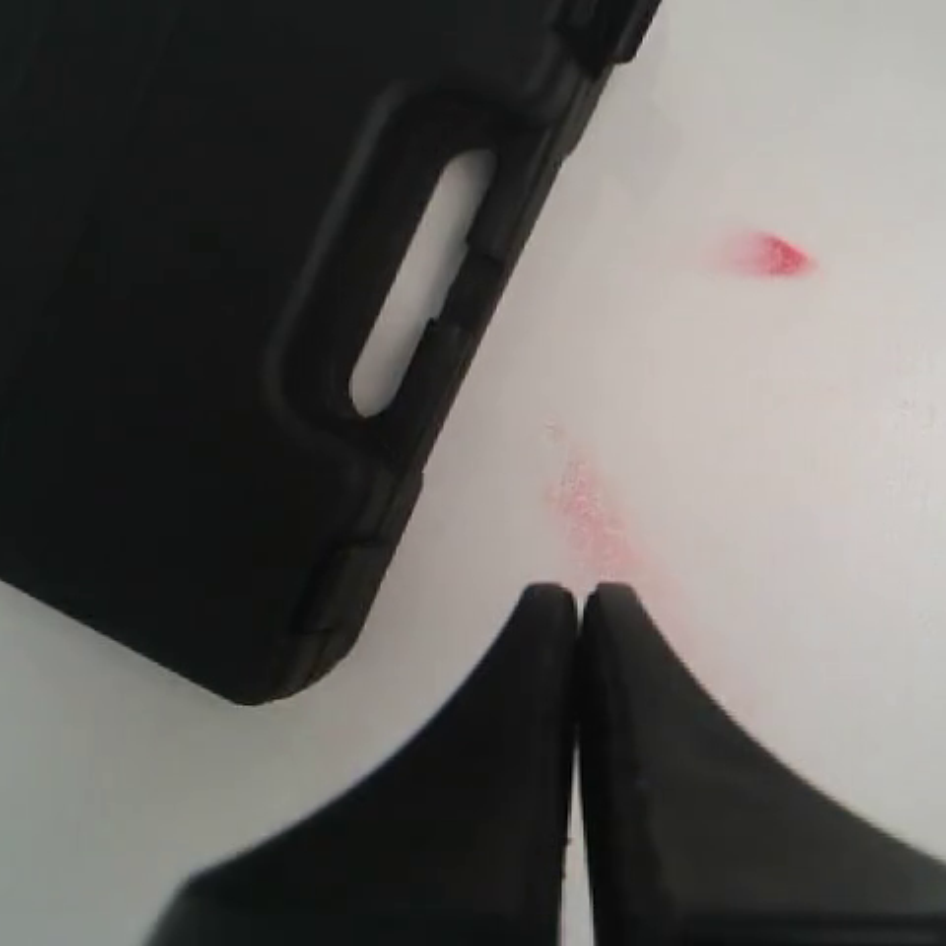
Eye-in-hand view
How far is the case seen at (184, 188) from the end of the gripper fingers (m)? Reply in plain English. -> Distance is 0.223 m.
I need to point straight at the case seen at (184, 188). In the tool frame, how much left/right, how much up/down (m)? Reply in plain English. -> The gripper should go 0.110 m to the left and 0.042 m up.
